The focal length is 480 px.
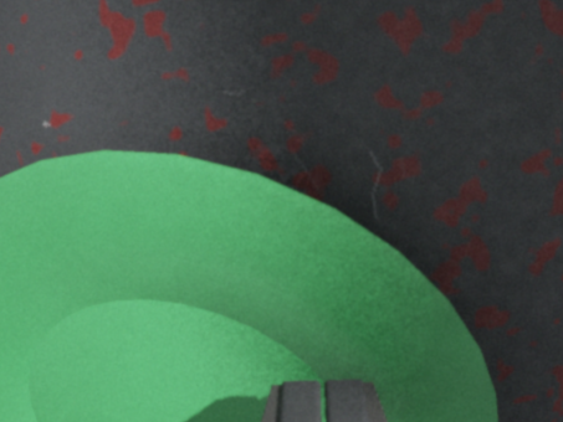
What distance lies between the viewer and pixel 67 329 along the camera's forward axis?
125mm

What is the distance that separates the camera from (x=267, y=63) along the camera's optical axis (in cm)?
10.1

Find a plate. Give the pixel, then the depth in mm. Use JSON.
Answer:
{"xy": [175, 335], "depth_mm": 121}

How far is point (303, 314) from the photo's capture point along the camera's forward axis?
0.11 metres

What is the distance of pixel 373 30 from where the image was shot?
9.6 cm

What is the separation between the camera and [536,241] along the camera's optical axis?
10.7 cm

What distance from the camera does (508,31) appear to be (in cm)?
9.2

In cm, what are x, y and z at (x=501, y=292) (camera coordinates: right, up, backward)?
(5.6, -2.1, -11.3)

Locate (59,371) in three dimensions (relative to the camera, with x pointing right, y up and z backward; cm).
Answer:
(-6.9, -4.8, -13.1)

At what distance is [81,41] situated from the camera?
0.10 meters

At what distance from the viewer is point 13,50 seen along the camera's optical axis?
0.10 metres
